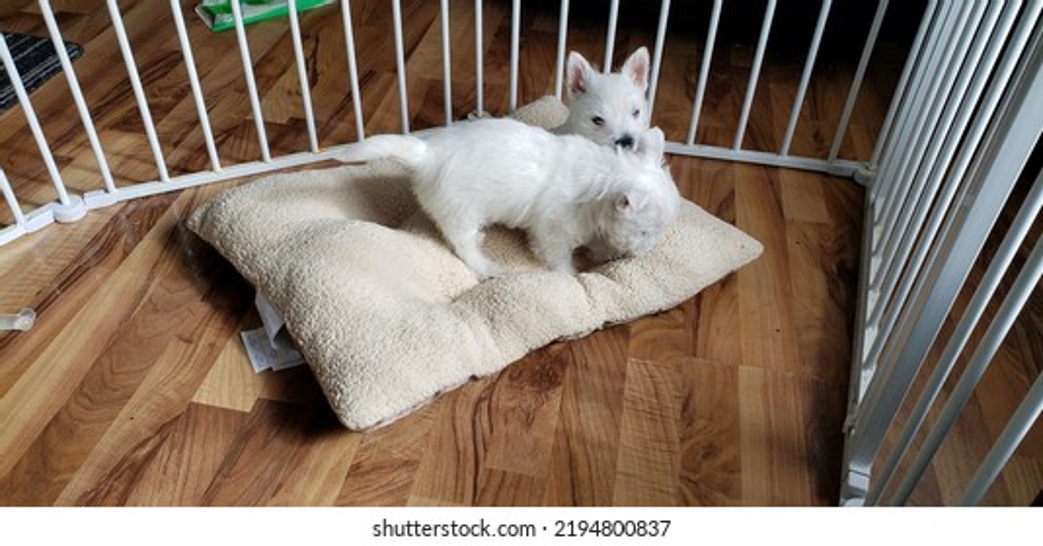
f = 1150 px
- which farther the white puppy seen at (533, 190) or the spot at pixel (131, 174): The spot at pixel (131, 174).
- lens-to-textured fabric pillow distance: 1.39 m.
- depth of the spot at pixel (2, 264): 1.48 m.
